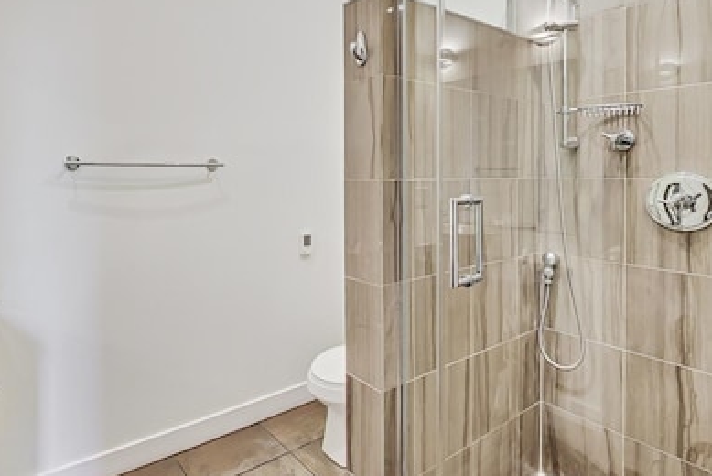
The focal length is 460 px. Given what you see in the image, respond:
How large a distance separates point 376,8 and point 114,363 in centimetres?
167

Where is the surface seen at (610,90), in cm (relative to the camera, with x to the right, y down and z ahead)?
(88, -53, 181)

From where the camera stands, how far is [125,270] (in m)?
1.82

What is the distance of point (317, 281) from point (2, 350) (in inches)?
60.8

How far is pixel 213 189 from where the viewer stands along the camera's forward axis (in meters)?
2.08

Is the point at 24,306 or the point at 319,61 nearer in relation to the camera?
the point at 24,306

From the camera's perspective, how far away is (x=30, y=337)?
5.19ft

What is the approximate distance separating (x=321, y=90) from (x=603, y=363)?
1.79 metres

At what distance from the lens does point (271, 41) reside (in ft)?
7.33

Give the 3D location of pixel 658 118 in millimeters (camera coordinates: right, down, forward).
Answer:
(986, -408, 1725)

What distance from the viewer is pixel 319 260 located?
2.62m

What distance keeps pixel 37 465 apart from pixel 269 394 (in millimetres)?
1090

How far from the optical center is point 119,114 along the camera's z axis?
1.74 m

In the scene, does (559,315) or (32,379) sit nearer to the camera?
(32,379)

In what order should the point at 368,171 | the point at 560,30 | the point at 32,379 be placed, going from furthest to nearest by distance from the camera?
the point at 560,30, the point at 32,379, the point at 368,171

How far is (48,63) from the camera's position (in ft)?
5.07

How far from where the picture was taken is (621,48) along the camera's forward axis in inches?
69.8

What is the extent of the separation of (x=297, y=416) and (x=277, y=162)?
1347 millimetres

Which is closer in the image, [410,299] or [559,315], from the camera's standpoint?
[410,299]

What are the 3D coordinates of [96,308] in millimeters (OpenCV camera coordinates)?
(-1072, 289, 1746)

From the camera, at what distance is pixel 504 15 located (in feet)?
6.14

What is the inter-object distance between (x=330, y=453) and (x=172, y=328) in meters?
0.90

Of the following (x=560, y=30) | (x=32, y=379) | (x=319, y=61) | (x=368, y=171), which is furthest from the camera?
(x=319, y=61)
